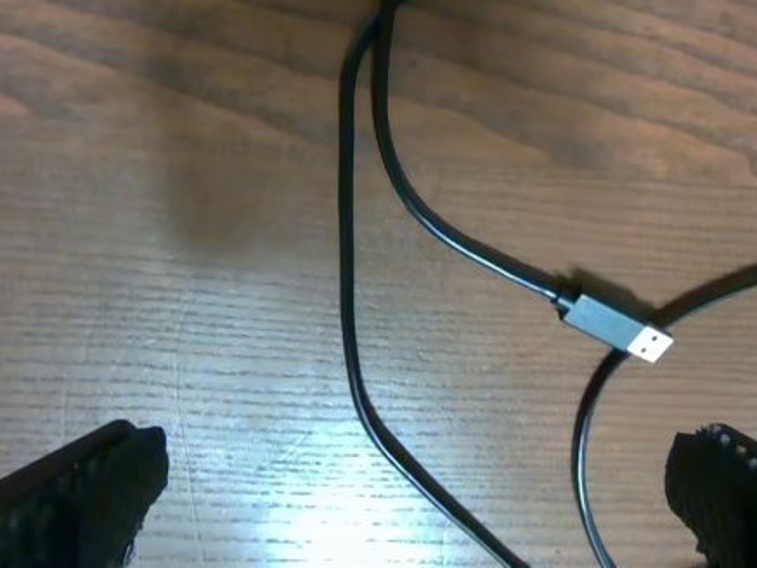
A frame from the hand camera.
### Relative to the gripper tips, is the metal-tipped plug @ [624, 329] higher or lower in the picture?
The metal-tipped plug @ [624, 329] is higher in the picture.

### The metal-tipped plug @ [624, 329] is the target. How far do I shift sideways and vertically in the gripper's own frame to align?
It's 72 millimeters to the right and 37 millimeters down in the gripper's frame.

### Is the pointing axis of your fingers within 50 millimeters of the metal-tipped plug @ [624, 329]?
No.

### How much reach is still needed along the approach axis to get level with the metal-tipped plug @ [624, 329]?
It's 95 millimeters.

